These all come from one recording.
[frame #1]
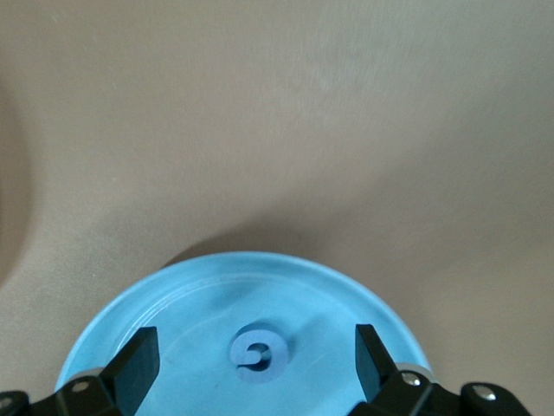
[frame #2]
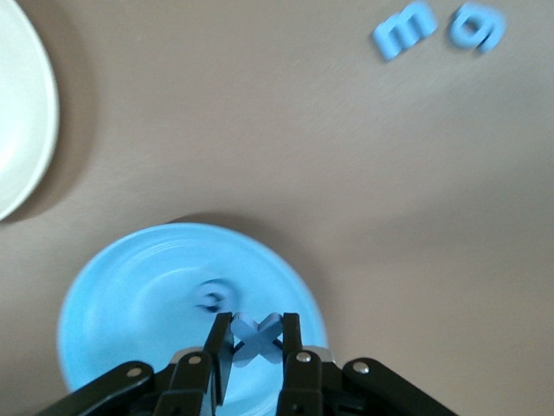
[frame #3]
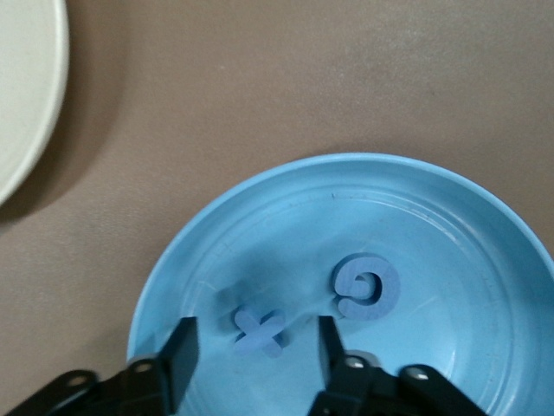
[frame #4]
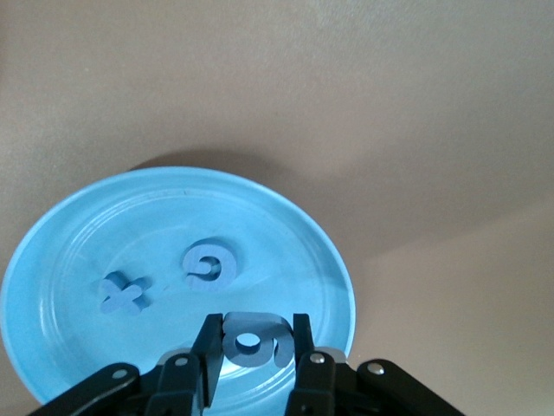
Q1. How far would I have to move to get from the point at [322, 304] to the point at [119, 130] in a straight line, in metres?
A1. roughly 0.155 m

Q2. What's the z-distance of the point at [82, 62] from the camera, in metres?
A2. roughly 0.167 m

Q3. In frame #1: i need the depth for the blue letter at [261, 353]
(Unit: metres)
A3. roughly 0.179 m

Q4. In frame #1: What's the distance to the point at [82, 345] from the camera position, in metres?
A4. roughly 0.165 m

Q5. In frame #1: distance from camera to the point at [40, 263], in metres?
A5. roughly 0.183 m

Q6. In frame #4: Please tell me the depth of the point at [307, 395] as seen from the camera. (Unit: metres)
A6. roughly 0.090 m

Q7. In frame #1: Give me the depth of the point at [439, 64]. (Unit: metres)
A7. roughly 0.174 m

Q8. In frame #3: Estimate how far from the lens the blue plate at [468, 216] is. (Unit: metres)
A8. roughly 0.149 m

